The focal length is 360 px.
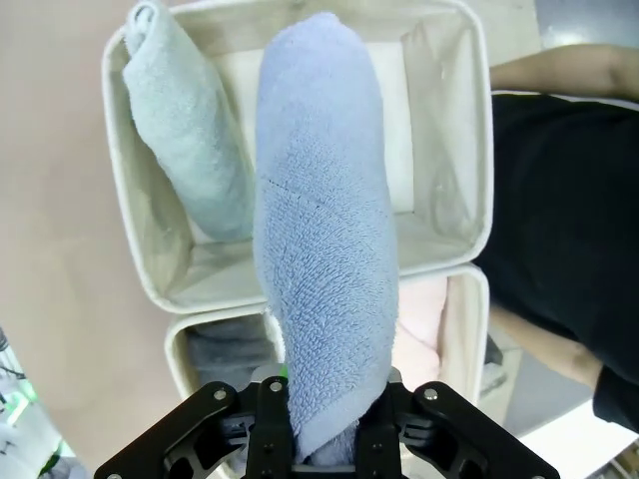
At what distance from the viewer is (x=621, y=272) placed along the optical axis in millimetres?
260

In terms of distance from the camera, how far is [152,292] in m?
0.250

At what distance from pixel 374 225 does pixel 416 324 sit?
10.78 inches

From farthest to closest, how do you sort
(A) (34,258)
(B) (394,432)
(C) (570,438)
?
1. (C) (570,438)
2. (A) (34,258)
3. (B) (394,432)

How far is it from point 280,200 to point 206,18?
0.184 m

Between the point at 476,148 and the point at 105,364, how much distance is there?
0.502m

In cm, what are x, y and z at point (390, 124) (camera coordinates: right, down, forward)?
(7.6, -13.4, 37.0)

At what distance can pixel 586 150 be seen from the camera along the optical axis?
300mm

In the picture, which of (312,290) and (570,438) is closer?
(312,290)

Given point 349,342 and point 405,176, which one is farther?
point 405,176

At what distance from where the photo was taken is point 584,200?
0.978ft

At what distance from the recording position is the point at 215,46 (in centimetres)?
29.1

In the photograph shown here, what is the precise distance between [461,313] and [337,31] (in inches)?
11.21

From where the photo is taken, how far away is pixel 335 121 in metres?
0.136

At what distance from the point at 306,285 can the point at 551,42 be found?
1.813 m

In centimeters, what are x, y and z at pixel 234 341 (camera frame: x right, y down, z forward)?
(-6.9, 7.5, 28.3)

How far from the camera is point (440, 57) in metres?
0.281

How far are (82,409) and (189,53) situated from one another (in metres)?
0.520

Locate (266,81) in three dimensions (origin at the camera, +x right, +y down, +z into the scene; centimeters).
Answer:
(-2.6, -8.1, 16.2)

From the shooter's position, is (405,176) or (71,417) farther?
(71,417)

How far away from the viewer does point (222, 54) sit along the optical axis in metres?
0.318

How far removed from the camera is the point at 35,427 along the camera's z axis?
514 mm

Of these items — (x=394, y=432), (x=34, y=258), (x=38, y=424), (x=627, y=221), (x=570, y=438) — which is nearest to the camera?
(x=394, y=432)
